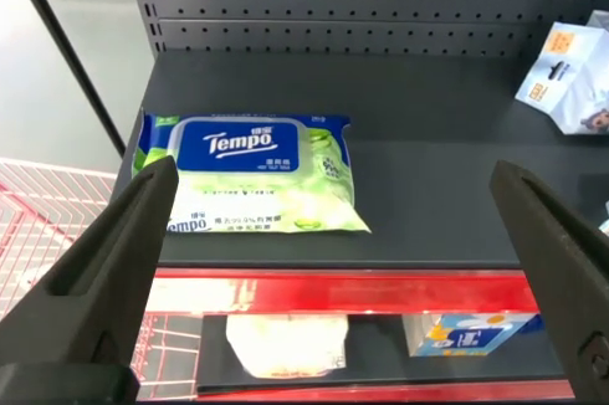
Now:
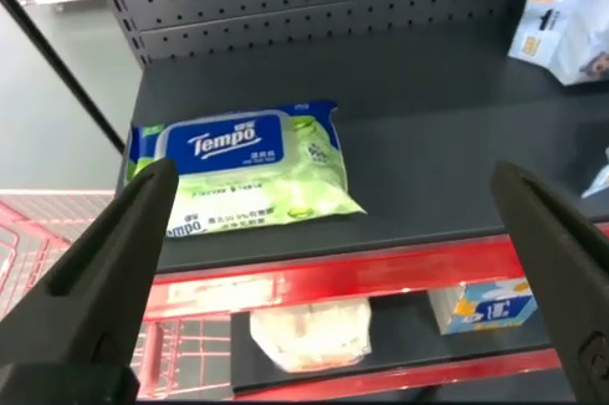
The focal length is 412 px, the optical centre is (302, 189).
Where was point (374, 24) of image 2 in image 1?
[391, 47]
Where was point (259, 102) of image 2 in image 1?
[274, 107]
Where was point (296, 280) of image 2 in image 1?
[292, 289]
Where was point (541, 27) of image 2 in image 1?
[550, 77]
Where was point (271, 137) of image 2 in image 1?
[287, 145]
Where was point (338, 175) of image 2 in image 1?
[348, 192]
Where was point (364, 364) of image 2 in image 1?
[330, 378]
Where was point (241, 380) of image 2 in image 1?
[207, 380]
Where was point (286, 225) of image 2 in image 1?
[291, 234]
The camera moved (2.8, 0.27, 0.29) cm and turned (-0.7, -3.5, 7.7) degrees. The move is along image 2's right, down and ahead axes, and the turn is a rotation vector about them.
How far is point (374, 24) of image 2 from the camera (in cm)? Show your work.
In image 1: (391, 47)
Lens distortion: small
Corrected for the turn = (391, 47) rotated by (0.7, 3.5, -7.7) degrees = (397, 27)
Parallax in x = 397 − 374 = 23 px
Pixels from centre = 397 − 302 = 95 px
Depth = (focal length × move right − pixels from centre × move ahead) ÷ parallax = (412 × 2.8 − 95 × 0.29) ÷ 23 = (1153.6 − 27.55) ÷ 23 = 1126.05 ÷ 23 = 49.0 cm
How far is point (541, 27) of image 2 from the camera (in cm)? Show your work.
In image 1: (550, 77)
Lens distortion: small
Corrected for the turn = (550, 77) rotated by (0.7, 3.5, -7.7) degrees = (568, 32)
Parallax in x = 568 − 541 = 27 px
Pixels from centre = 568 − 302 = 266 px
Depth = (focal length × move right − pixels from centre × move ahead) ÷ parallax = (412 × 2.8 − 266 × 0.29) ÷ 27 = (1153.6 − 77.14) ÷ 27 = 1076.46 ÷ 27 = 39.9 cm
